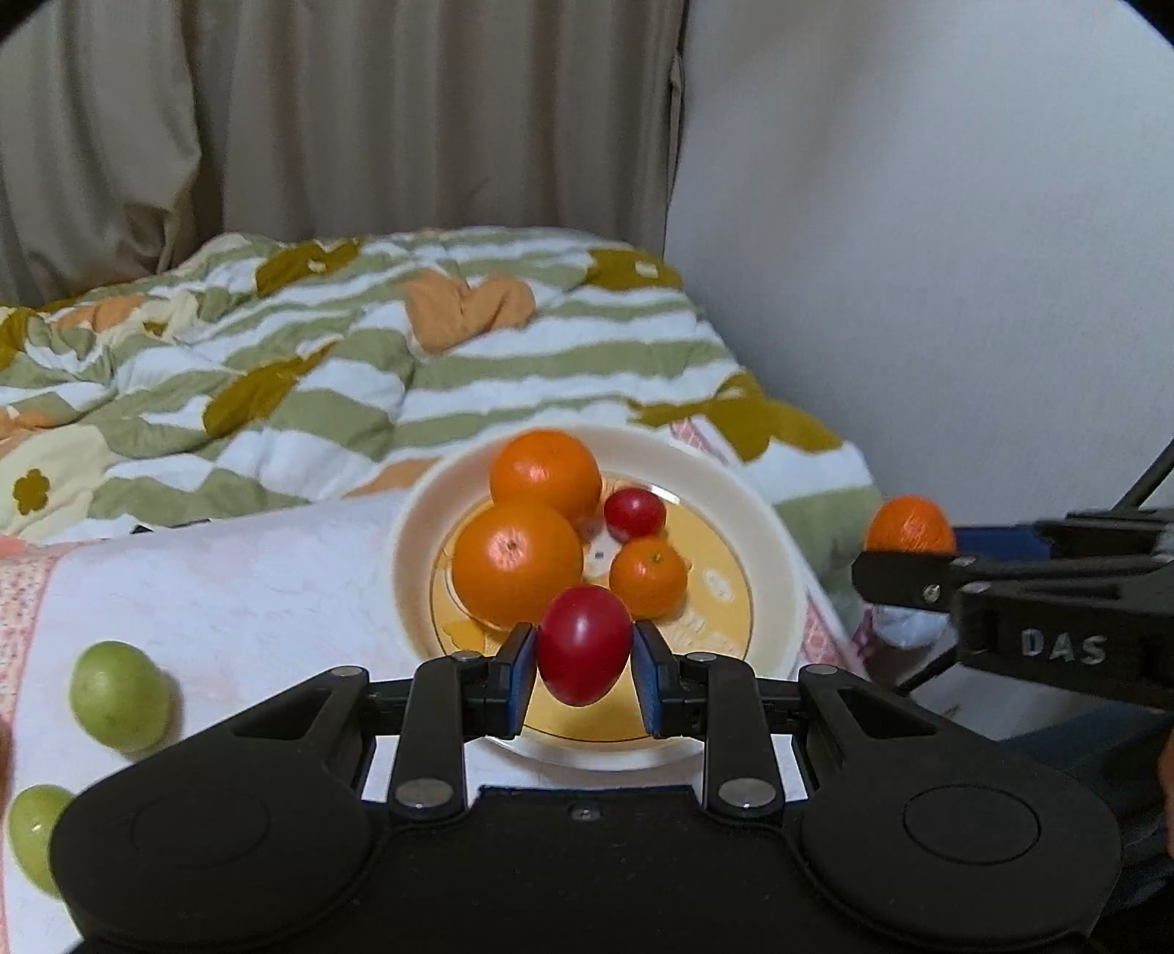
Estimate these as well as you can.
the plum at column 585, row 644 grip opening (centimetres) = 2.5
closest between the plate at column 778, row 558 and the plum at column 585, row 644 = plum
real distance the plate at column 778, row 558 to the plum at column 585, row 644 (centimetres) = 16.2
